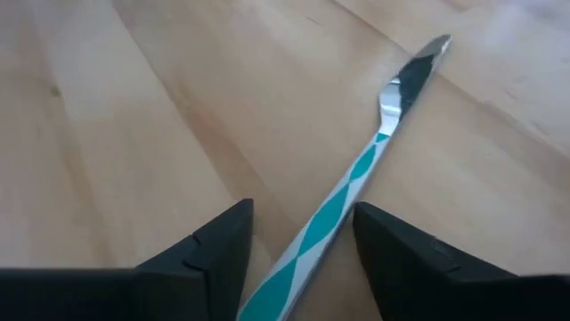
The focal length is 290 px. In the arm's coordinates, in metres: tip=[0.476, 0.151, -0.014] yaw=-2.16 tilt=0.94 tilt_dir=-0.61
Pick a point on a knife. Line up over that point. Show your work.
Knife: pixel (357, 178)
Where the gripper would land: (310, 211)
Gap right in the image ≈ 0.019 m
Gap up in the image ≈ 0.013 m
Image right, in the arm's axes = (cos(yaw), sin(yaw)) = (cos(-2.16), sin(-2.16)) = (-0.556, -0.831)
Image up, in the arm's axes = (-sin(yaw), cos(yaw)) = (0.831, -0.556)
Move = gap right × image right + gap up × image up = 0.019 × (-0.556, -0.831) + 0.013 × (0.831, -0.556) = (0.000, -0.023) m
Goal = tip + move = (0.476, 0.151) + (0.000, -0.023) = (0.476, 0.128) m
Length of the move = √(0.000² + (-0.023)²) = 0.023 m
Lined up before the move (within 0.02 m)? 0.023 ≥ 0.02, so no
